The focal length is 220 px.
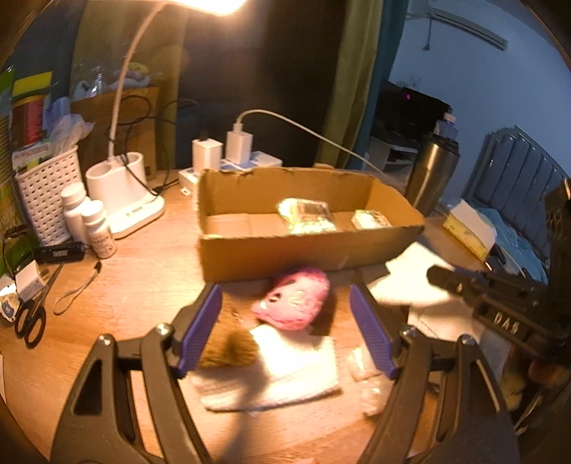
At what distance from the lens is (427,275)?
0.169 meters

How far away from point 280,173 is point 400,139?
1.358 m

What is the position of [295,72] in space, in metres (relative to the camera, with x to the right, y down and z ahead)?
(0.046, -0.613, 0.682)

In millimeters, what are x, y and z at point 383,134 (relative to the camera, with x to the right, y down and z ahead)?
(640, -618, 1193)

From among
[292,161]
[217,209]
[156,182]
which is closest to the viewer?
[217,209]

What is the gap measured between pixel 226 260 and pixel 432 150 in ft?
1.288

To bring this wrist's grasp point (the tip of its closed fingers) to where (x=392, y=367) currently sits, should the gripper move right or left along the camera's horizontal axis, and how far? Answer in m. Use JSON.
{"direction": "right", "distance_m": 0.038}

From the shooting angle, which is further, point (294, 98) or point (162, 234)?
point (294, 98)

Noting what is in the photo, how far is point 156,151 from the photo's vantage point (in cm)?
39.5

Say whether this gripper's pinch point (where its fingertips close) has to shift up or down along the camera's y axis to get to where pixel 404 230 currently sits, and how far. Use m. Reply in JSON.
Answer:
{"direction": "up", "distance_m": 0.035}

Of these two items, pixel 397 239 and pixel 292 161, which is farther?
pixel 292 161

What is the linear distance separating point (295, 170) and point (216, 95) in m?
0.508

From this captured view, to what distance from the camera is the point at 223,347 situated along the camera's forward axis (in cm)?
12.2

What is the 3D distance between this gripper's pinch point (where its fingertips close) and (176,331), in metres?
0.073

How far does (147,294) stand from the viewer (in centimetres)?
17.6

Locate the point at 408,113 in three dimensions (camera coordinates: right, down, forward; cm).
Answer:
(102.6, -96.6, 139.5)

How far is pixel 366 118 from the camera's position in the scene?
918 millimetres

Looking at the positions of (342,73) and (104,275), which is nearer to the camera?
(104,275)

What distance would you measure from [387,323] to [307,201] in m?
0.230

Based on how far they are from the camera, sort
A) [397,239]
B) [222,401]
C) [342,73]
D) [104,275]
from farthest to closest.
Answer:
[342,73] > [397,239] > [104,275] > [222,401]

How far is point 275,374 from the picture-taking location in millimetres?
135

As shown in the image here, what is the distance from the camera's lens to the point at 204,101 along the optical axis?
0.562 m

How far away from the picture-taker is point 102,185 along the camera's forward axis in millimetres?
203

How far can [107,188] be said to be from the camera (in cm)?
21.0

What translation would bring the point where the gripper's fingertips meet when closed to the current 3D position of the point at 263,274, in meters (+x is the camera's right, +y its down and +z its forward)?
(-0.019, 0.008, 0.080)

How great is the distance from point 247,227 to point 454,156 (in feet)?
1.287

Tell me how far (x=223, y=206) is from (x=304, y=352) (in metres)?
0.203
